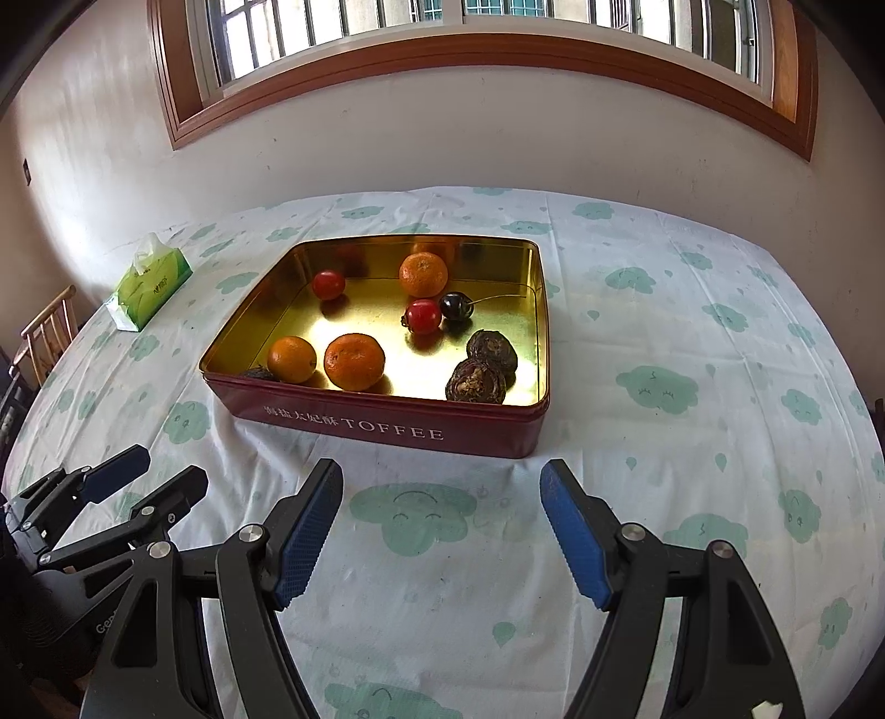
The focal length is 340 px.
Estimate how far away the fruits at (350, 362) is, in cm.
23.2
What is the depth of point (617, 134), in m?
0.439
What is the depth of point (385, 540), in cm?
17.0
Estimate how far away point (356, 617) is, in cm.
14.1
